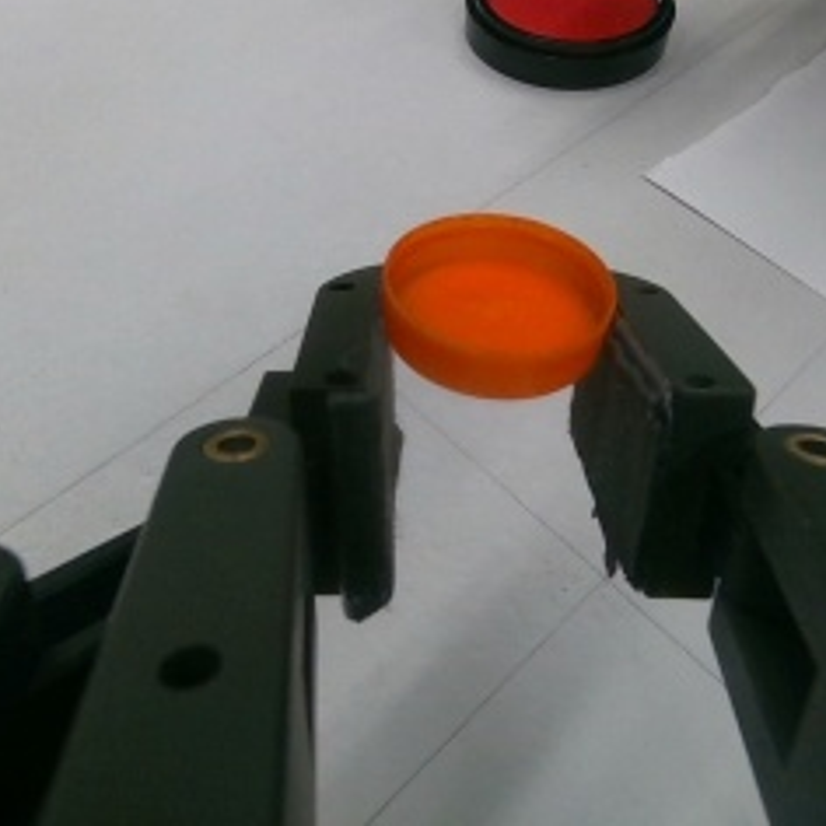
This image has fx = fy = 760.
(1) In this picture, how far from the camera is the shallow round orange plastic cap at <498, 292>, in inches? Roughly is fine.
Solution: About 4 inches.
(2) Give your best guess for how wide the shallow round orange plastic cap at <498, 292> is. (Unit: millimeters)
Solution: About 32 millimeters.
